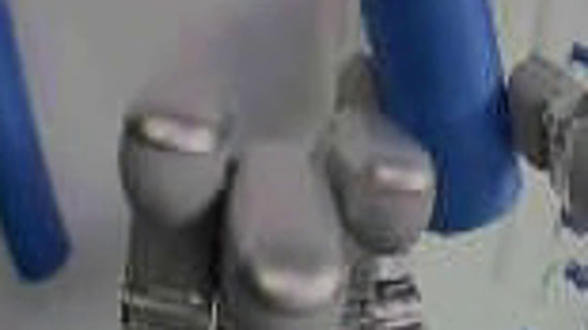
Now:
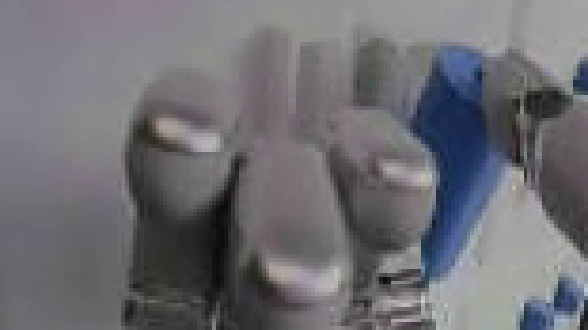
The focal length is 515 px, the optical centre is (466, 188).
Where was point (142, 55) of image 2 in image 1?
out of view
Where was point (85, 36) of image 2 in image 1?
out of view
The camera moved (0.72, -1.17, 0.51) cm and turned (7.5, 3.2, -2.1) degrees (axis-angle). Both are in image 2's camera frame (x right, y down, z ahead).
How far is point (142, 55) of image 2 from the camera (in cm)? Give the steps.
Same point in image 1: out of view, so can't triangulate
Depth by eye ≈ 10.5 cm
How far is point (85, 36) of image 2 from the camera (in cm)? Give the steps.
Same point in image 1: out of view, so can't triangulate
Depth by eye ≈ 9.3 cm
